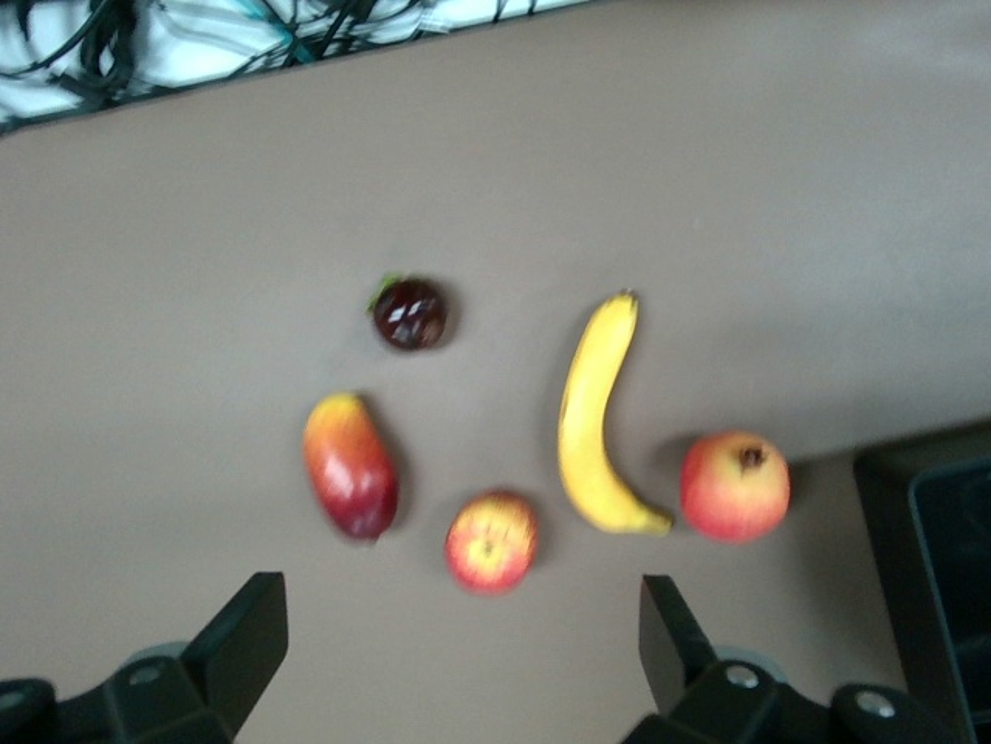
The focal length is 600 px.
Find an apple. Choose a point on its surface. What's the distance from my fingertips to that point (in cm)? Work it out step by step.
Where the fingertips would meet: at (462, 605), depth ≈ 16.4 cm
Apple: at (491, 543), depth ≈ 44.5 cm
Ahead = object depth − fingertip depth = 44.5 − 16.4 = 28.1 cm
Right of the fingertips ≈ 0.4 cm
Down from the fingertips ≈ 6.0 cm
Total distance = √(ahead² + right² + down²) = √(28.1² + 0.4² + 6.0²) = 28.7 cm
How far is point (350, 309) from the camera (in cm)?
51.4
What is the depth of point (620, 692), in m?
0.505
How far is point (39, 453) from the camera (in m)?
0.563
